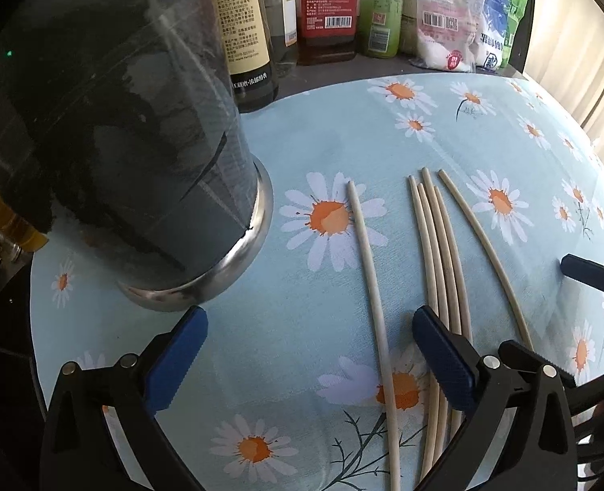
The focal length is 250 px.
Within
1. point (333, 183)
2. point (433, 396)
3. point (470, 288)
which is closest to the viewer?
point (433, 396)

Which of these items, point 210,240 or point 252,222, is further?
point 252,222

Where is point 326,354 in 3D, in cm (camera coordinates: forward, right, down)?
(10.7, 1.1, 5.1)

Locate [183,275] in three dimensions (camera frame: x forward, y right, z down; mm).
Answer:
(105, -54, 14)

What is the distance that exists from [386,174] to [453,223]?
5.3 cm

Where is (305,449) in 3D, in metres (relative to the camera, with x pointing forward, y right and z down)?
(0.087, 0.001, 0.095)

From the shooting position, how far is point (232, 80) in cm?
14.8

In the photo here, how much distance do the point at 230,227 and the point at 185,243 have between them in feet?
0.077

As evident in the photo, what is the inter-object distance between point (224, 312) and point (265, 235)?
0.150 ft

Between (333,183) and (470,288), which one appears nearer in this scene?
(470,288)

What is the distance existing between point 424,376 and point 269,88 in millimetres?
219

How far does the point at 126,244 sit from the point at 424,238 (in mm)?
140

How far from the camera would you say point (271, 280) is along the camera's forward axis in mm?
123

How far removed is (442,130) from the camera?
169mm

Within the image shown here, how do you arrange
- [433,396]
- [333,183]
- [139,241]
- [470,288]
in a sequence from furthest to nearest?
[333,183] → [470,288] → [433,396] → [139,241]

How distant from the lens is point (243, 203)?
110 mm

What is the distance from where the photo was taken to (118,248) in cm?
6.8

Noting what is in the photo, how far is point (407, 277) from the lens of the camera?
0.397 ft

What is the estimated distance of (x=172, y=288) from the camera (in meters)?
0.112

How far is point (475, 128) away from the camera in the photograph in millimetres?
173

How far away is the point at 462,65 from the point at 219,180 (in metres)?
0.345

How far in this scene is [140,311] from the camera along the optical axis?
11.6 cm

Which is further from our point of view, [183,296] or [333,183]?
[333,183]
